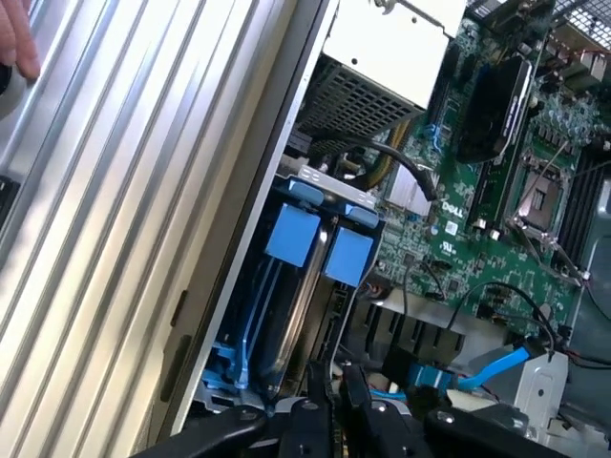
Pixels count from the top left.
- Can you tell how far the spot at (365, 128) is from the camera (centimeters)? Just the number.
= 23.9
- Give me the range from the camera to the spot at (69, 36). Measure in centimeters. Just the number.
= 29.4
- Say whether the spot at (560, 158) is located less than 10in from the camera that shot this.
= no
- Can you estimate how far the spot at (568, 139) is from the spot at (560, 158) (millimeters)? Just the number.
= 24
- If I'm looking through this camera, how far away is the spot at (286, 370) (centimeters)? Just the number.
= 18.8
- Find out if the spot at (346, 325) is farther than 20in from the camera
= no
